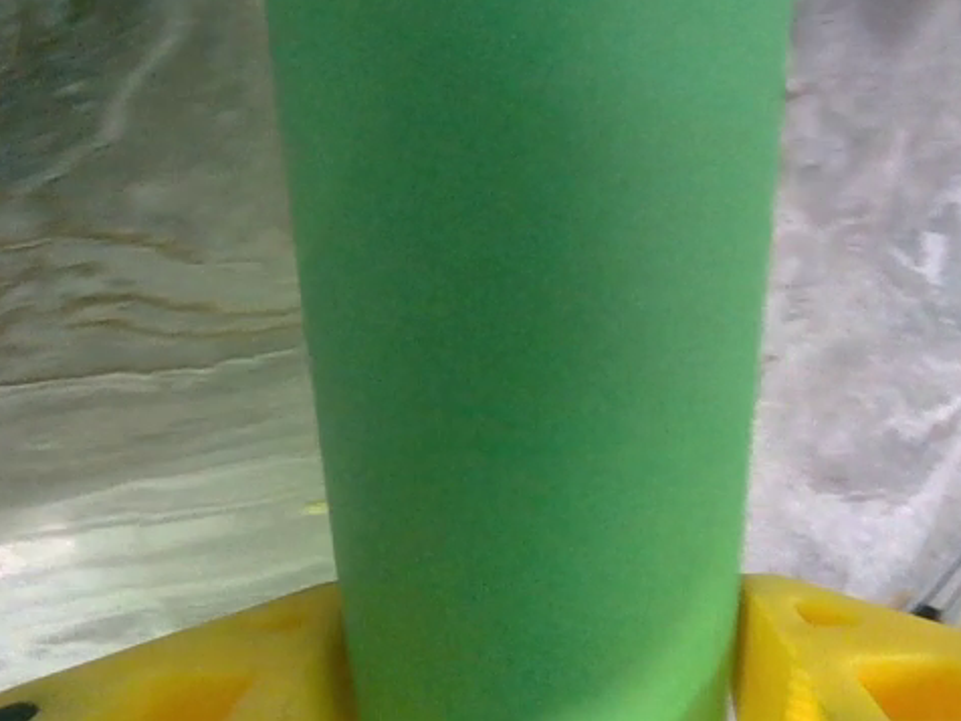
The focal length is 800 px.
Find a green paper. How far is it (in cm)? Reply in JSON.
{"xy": [529, 33], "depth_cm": 4.4}
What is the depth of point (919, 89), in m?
0.271
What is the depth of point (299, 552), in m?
0.133
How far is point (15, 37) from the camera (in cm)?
8.9
